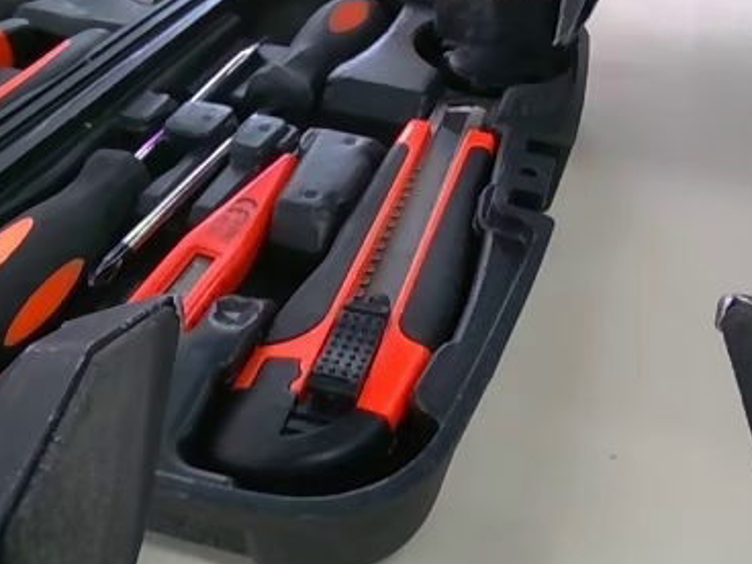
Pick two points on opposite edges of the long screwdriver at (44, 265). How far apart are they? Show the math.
Actual size ≈ 2.3 cm
Edges: (6, 227), (73, 293)
Size in the image = √((73 - 6)² + (293 - 227)²) = 94 px
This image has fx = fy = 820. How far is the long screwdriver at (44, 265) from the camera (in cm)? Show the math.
Distance from the camera = focal length · actual size / size in the image = 820 · 2.3 / 94 = 20.1 cm
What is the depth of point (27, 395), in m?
0.070
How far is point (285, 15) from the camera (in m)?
0.315
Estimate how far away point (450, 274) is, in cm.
19.7
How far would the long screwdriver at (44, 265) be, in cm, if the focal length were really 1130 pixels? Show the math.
Distance from the camera = focal length · actual size / size in the image = 1130 · 2.3 / 94 = 27.6 cm
